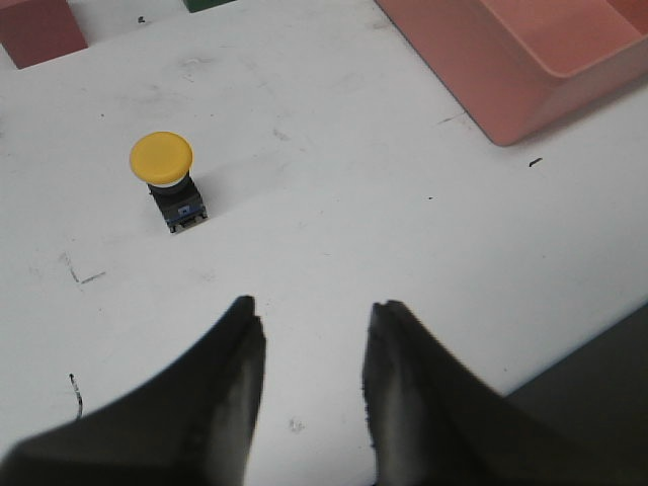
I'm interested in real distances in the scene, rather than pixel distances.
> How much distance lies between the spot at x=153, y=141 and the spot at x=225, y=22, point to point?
19.7 cm
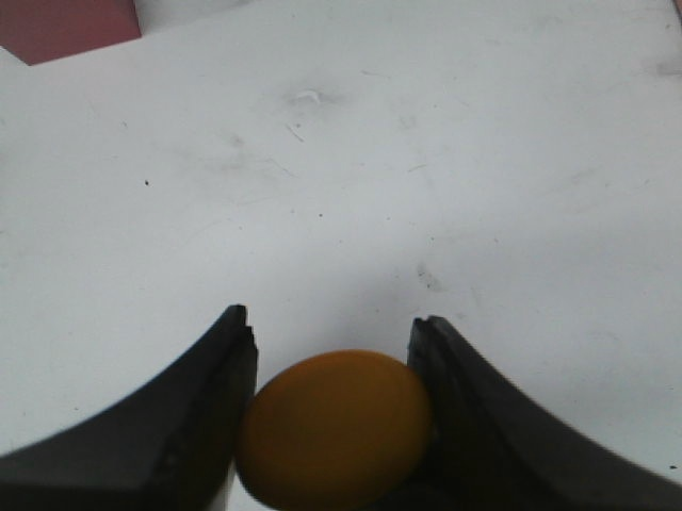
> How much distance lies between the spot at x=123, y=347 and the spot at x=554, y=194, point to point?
21.6 cm
